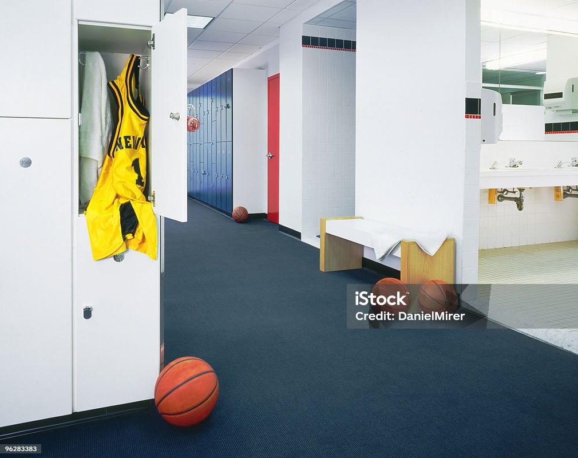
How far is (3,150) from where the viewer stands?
190 cm

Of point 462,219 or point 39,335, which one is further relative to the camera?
point 462,219

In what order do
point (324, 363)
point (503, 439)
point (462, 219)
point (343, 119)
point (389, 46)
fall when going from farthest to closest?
1. point (343, 119)
2. point (389, 46)
3. point (462, 219)
4. point (324, 363)
5. point (503, 439)

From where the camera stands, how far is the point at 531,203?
5442 millimetres

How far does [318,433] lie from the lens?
79.7 inches

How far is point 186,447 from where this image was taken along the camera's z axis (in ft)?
6.31

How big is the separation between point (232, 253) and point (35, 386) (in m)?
3.66

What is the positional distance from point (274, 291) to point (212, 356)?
4.50ft

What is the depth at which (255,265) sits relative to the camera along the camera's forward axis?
5063 mm

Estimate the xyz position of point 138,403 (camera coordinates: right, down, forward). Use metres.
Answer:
(-0.64, 0.74, 2.20)

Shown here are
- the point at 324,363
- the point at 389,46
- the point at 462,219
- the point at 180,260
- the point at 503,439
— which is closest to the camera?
the point at 503,439

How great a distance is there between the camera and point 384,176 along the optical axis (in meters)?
4.57

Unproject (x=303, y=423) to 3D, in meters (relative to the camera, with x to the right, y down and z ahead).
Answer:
(0.06, 0.79, 2.09)

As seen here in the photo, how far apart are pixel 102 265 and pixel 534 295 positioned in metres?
3.02

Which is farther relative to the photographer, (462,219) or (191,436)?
(462,219)

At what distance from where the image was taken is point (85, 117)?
2139 millimetres

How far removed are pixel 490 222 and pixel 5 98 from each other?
4565 millimetres

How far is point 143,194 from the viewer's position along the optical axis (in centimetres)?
224

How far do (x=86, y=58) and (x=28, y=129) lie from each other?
432 mm

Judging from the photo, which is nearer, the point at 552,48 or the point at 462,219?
the point at 462,219

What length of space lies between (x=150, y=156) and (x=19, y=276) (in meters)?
0.72

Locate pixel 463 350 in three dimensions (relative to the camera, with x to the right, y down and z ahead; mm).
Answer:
(964, 672, 2865)

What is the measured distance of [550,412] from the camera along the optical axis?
2.16 m
